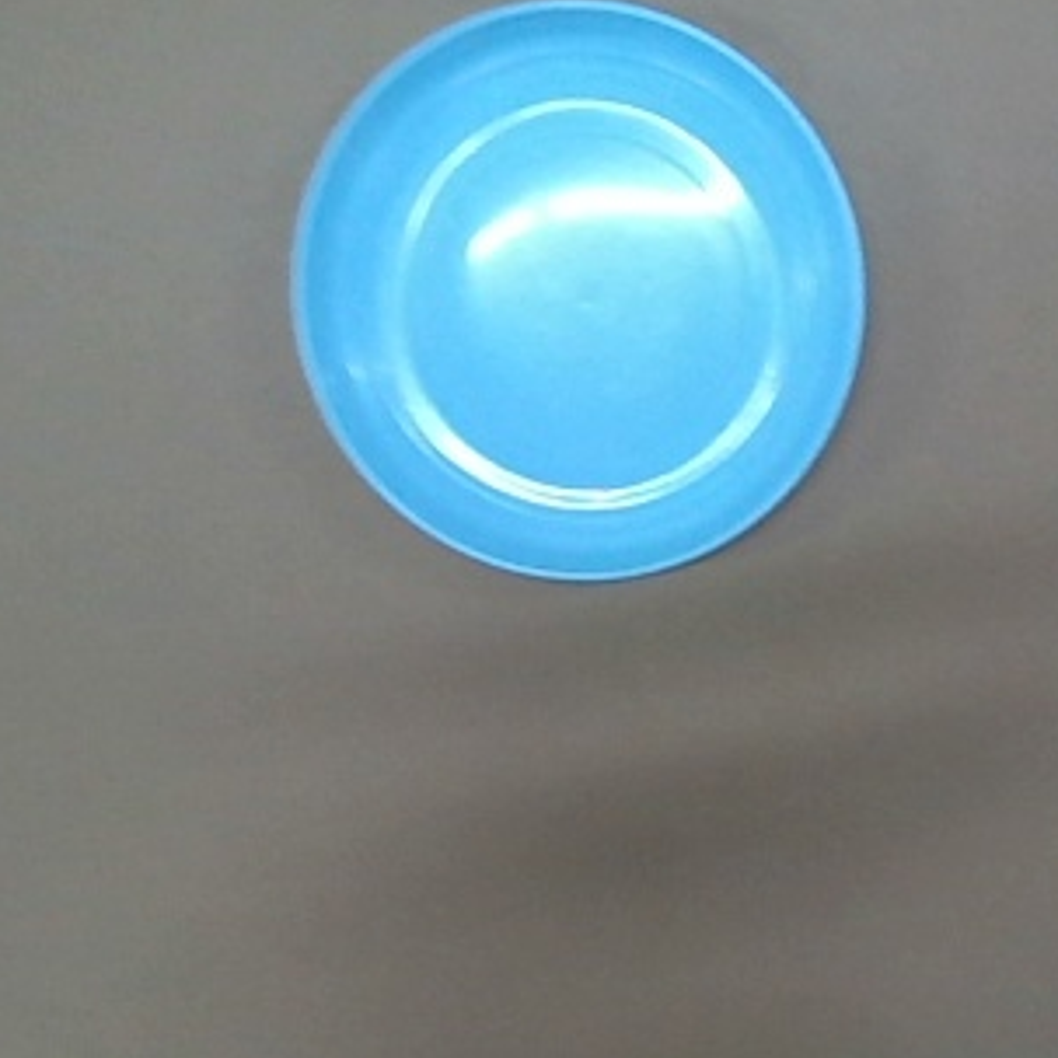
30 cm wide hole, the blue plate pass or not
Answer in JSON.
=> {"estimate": true}
